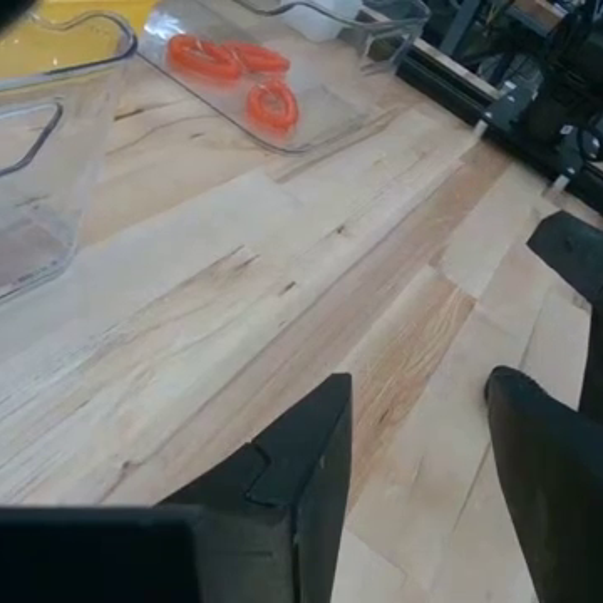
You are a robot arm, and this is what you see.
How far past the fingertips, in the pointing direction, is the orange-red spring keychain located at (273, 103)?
roughly 14.9 in
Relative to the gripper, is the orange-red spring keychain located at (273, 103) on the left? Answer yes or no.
yes
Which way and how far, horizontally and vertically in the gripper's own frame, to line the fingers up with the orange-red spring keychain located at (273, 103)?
3.7 in left, then 2.4 in up
